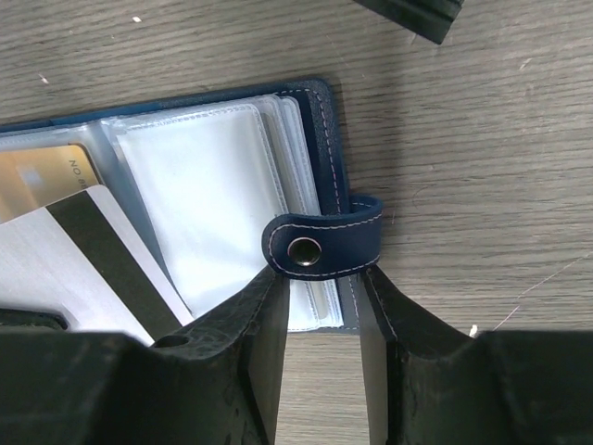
Where is the white card near x=19, y=263 left-right relative to the gripper fingers, and how far (cm)? Leave out the unit. Count right as positive. Answer: -9.9
